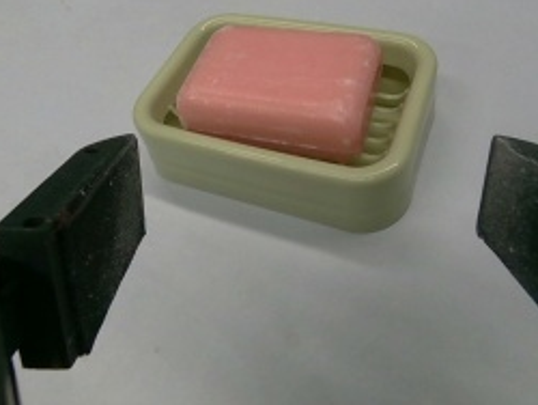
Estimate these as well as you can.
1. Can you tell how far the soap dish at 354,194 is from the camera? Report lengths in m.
Estimated at 0.171 m.
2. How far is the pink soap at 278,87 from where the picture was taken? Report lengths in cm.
I'd say 18.1 cm.
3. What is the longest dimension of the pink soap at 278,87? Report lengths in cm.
7.4 cm.
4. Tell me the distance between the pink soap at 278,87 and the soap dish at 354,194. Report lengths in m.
Looks like 0.050 m.
